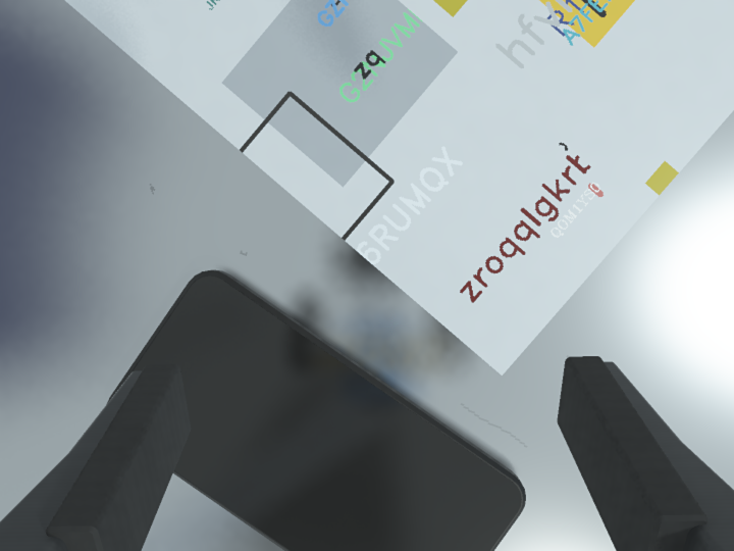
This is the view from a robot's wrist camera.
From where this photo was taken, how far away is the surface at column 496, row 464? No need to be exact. About 22 cm from the camera.
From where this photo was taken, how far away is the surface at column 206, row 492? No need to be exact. About 22 cm from the camera.
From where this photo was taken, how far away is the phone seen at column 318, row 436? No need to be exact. About 22 cm from the camera.
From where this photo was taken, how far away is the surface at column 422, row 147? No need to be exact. About 22 cm from the camera.
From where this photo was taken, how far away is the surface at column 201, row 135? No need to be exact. About 22 cm from the camera.
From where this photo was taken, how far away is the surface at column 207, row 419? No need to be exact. About 22 cm from the camera.
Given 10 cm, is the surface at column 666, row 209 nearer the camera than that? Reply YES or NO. NO
